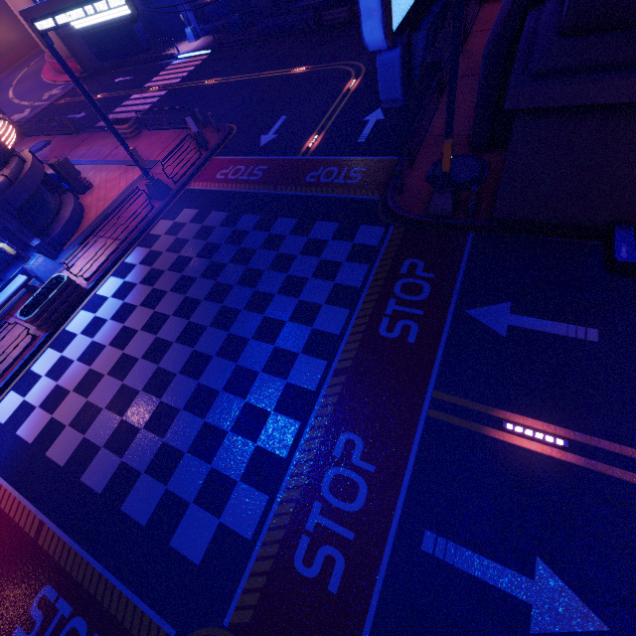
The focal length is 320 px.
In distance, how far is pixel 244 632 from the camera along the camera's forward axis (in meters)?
6.27

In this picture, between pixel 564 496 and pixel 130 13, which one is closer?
pixel 564 496

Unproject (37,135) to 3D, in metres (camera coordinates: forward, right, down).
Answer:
(27.86, -24.59, -15.98)

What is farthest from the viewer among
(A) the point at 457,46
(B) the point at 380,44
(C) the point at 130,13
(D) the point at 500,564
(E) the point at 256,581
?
(C) the point at 130,13

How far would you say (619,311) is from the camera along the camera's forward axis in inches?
306

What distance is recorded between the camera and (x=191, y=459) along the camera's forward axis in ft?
27.8

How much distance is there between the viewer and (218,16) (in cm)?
3097

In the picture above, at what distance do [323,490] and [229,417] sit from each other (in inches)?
128

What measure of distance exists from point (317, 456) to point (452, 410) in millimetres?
3407

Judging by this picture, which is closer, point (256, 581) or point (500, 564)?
point (500, 564)

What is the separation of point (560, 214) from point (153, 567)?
45.3ft

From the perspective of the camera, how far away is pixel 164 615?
6.75 m

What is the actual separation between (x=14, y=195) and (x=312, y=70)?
1832cm

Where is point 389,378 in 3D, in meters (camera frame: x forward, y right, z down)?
(8.33, 1.86, 1.57)

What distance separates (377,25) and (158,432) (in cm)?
1009

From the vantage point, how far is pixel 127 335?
11.7 m

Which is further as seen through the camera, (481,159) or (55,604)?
(481,159)

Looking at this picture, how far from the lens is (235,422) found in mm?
8734

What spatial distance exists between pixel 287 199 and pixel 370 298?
6685 mm

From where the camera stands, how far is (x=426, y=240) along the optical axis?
10.5m

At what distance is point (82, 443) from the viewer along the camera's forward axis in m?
9.62

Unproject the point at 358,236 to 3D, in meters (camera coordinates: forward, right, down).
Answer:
(11.47, 1.45, -2.96)

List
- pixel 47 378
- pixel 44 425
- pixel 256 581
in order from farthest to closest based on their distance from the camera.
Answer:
pixel 47 378
pixel 44 425
pixel 256 581
